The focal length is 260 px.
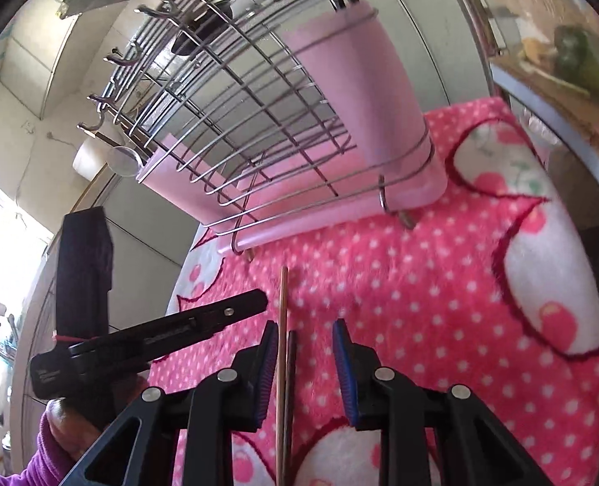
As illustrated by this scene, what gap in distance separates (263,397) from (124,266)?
95.6 centimetres

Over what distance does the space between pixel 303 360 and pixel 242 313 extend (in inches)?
2.49

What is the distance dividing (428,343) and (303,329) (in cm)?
10.5

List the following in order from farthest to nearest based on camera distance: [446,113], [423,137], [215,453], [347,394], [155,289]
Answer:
[155,289] > [446,113] > [423,137] > [347,394] > [215,453]

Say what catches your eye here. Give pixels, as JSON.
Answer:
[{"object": "purple sleeve", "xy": [34, 482]}]

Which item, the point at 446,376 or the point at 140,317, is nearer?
the point at 446,376

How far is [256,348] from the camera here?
9.6 cm

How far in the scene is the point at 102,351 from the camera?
3.45 inches

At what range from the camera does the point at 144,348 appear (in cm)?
10.1

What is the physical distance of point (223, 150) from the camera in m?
0.953

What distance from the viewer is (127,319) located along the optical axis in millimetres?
736

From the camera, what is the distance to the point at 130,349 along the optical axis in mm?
97

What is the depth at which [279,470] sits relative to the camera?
0.130m

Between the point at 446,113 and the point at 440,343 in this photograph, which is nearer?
the point at 440,343

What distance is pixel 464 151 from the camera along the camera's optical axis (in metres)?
0.197

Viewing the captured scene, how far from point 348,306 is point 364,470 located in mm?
126

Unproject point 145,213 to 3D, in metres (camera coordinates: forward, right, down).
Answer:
(0.915, -0.638, -0.133)

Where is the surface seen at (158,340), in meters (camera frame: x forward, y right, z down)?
(0.107, -0.072, 0.047)
